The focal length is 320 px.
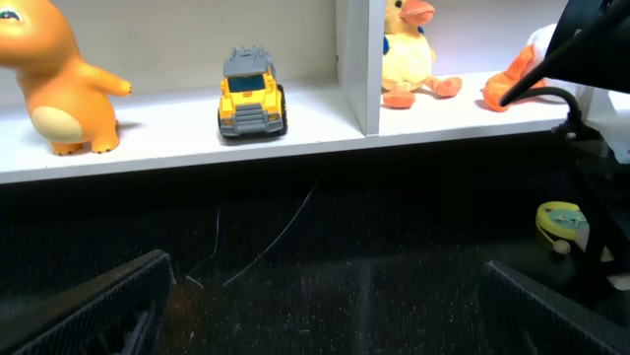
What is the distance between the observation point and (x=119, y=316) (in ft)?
0.25

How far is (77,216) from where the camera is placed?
37.5 cm

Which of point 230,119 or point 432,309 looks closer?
point 432,309

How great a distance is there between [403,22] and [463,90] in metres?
0.11

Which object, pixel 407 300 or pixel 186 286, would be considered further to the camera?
pixel 186 286

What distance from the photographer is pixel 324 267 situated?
29.0 cm

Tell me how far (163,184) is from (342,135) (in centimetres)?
25.5

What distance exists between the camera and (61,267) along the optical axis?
0.31 m

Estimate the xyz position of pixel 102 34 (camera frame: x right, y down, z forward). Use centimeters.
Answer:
(-27.0, -18.8, 41.2)

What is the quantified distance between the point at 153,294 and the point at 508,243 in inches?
12.46

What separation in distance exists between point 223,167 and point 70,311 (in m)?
0.39

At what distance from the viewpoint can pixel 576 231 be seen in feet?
0.94

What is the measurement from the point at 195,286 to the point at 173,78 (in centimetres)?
30.9

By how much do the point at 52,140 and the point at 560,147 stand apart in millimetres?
600

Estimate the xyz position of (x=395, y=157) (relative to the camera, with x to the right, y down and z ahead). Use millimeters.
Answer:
(119, -29, 443)

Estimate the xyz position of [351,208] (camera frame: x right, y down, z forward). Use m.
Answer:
(0.048, 0.034, 0.358)

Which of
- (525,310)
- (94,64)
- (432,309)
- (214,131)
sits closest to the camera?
(525,310)

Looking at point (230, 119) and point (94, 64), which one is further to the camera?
point (94, 64)

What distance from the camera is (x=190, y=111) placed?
14.98 inches

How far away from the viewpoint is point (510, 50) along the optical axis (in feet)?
1.41

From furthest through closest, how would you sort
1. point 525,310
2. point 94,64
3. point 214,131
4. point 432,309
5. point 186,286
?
point 94,64, point 214,131, point 186,286, point 432,309, point 525,310

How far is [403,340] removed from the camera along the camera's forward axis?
0.23 meters

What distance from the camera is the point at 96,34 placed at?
1.350 feet
